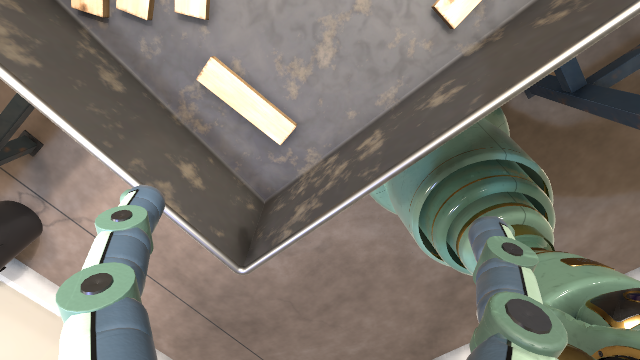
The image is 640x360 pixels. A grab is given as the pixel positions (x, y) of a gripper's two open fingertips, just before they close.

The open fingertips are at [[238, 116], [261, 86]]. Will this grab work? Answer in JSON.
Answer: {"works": true}

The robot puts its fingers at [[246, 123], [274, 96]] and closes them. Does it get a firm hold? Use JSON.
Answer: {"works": true}

